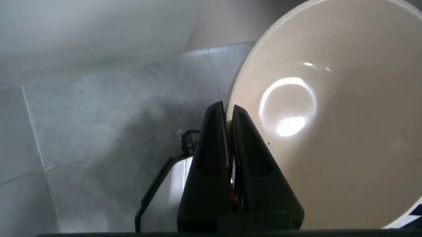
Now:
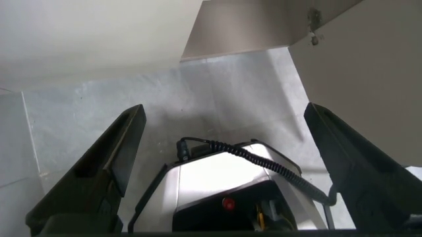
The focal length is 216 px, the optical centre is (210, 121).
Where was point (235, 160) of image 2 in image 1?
hidden
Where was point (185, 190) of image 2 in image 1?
hidden
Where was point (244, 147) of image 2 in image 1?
hidden
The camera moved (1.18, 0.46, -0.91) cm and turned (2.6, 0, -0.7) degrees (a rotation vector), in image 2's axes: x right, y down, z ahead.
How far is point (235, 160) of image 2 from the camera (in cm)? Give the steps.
In image 1: hidden, so can't triangulate
Depth by eye ≈ 49.9 cm
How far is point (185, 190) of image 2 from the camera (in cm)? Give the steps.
In image 1: hidden, so can't triangulate
Depth by eye ≈ 47.4 cm
